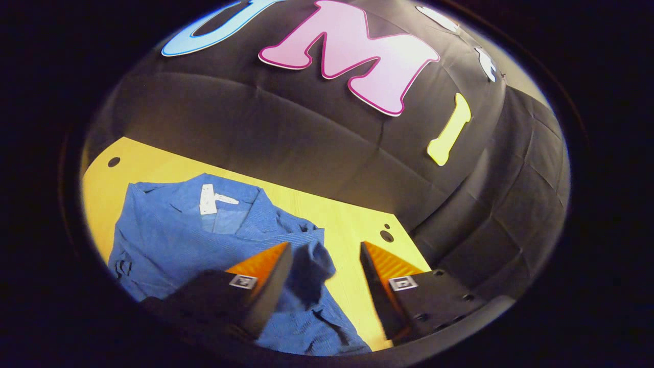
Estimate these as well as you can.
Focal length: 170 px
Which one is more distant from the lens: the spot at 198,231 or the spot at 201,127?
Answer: The spot at 201,127.
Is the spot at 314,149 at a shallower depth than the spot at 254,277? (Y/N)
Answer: N.
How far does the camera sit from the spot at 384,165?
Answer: 42cm.
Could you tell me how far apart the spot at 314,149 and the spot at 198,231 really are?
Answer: 31cm.
